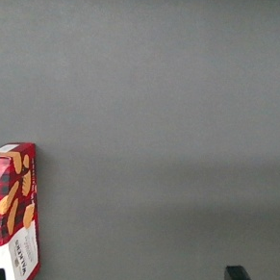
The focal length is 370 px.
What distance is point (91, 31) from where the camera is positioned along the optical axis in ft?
1.714

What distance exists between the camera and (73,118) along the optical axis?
0.539 meters

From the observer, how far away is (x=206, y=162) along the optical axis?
0.549m

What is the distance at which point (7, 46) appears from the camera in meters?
0.524

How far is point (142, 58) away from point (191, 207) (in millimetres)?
229

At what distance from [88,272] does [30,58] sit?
33.1 cm

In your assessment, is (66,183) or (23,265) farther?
(66,183)

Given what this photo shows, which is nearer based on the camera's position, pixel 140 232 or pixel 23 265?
pixel 23 265

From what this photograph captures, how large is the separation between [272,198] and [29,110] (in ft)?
1.252

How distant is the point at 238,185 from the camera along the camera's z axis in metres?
0.554

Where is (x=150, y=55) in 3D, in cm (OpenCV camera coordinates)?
(1.5, -11.9, 52.8)

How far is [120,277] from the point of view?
0.573 meters

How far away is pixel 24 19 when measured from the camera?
1.705 feet

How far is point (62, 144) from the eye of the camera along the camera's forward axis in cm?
54.4

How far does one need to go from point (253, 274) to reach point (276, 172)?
0.607ft

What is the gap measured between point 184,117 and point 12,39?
0.265m

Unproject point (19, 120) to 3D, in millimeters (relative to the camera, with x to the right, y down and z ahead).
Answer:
(-173, -28, 538)

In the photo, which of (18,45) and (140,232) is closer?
(18,45)

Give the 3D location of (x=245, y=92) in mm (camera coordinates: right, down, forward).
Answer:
(151, -67, 536)

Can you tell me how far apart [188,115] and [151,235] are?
0.623 feet

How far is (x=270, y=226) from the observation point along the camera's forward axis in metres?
0.564
